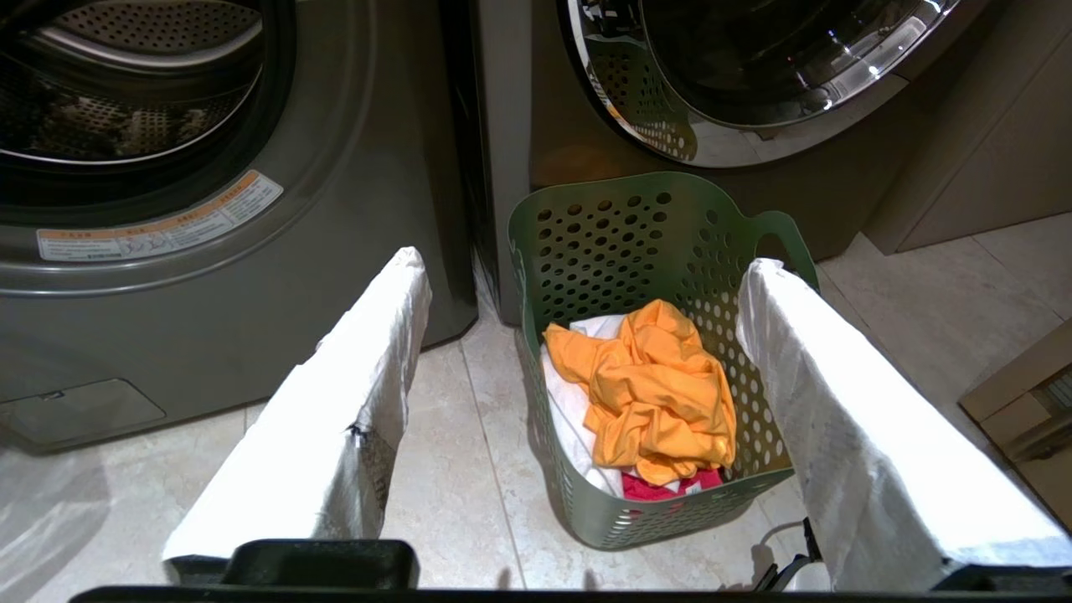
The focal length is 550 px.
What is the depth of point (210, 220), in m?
0.557
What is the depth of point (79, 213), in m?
0.531
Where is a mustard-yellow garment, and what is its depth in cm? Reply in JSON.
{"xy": [660, 417], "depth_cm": 63.8}
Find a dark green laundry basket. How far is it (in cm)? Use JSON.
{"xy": [623, 241], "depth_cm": 73.7}
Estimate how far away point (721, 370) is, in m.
0.668
